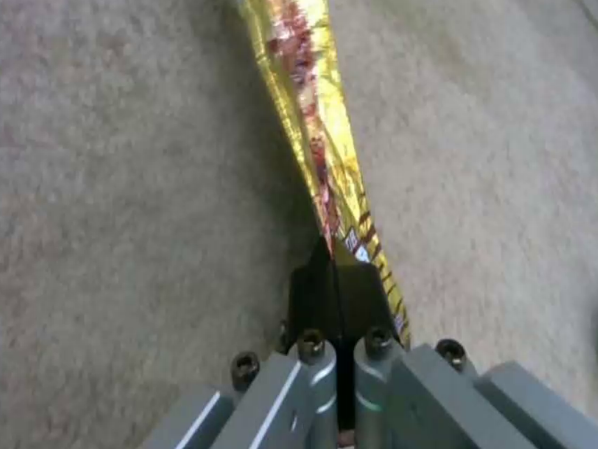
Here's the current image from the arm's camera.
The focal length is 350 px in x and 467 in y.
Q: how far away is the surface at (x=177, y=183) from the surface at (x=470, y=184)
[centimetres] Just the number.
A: 18.9
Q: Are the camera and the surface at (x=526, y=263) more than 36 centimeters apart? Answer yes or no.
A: no
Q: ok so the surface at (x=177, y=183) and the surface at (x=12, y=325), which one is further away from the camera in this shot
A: surface at (x=177, y=183)
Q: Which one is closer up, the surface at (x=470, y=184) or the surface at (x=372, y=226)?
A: surface at (x=372, y=226)
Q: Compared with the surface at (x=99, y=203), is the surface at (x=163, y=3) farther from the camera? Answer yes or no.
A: yes
